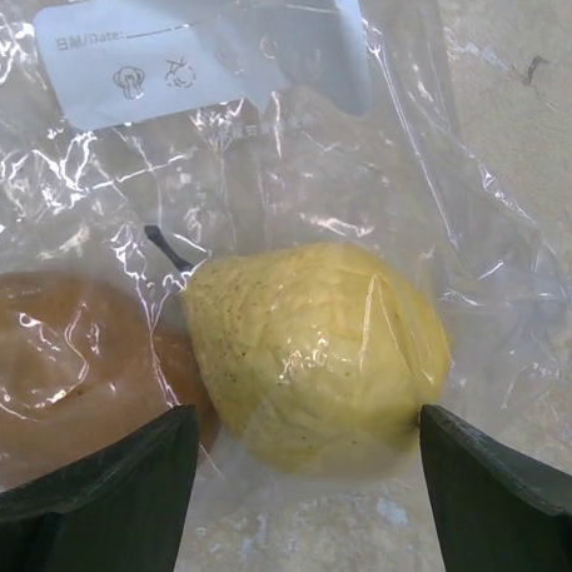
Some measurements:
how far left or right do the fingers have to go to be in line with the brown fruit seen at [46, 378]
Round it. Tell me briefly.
About 7 centimeters to the left, I think.

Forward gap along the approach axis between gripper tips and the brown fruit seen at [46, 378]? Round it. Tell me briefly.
Looks like 1 centimeter.

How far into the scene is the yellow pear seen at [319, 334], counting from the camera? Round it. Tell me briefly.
Estimated at 14 centimeters.

